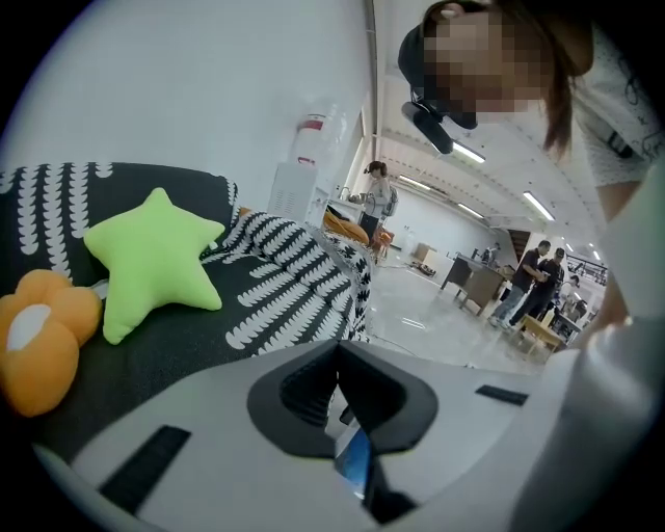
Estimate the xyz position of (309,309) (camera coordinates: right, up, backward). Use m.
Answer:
(-0.067, -0.110, -0.394)

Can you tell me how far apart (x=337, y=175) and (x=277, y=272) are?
1975 mm

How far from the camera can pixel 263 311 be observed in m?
0.323

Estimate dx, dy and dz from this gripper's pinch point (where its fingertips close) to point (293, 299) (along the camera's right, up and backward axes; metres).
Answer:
(-0.117, -0.034, -0.291)

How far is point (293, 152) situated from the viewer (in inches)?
32.94

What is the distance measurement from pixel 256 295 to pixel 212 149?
0.582 metres

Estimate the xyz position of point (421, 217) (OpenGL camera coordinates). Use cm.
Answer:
(290.5, 165.6, -479.5)

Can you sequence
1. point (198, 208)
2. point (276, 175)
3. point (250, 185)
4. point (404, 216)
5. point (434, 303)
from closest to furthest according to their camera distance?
point (198, 208) → point (250, 185) → point (276, 175) → point (434, 303) → point (404, 216)

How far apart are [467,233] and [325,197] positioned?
19.048 ft

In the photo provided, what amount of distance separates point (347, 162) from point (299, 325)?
320.4 cm

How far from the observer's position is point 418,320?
4.301 ft

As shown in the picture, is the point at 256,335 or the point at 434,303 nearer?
the point at 256,335

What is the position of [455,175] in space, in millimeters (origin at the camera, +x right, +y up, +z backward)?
(3296, 2514, -3318)

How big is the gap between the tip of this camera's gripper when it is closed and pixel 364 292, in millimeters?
475

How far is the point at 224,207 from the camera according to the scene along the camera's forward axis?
0.512 meters

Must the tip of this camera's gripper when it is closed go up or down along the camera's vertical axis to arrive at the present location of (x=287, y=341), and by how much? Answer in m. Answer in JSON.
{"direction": "down", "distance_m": 0.090}

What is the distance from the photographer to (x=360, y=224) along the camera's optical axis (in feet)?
7.282

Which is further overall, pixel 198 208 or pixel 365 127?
pixel 365 127

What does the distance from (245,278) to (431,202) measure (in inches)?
231.04

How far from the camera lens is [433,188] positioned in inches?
172.97

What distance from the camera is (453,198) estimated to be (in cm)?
427.2

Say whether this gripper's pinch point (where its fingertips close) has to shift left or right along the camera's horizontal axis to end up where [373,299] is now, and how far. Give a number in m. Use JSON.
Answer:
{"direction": "right", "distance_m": 0.350}

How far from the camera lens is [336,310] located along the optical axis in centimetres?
44.0

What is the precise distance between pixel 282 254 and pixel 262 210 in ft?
1.729

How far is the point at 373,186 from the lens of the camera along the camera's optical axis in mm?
2042

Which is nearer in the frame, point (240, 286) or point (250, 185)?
point (240, 286)

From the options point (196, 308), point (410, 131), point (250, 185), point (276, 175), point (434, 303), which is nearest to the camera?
point (196, 308)
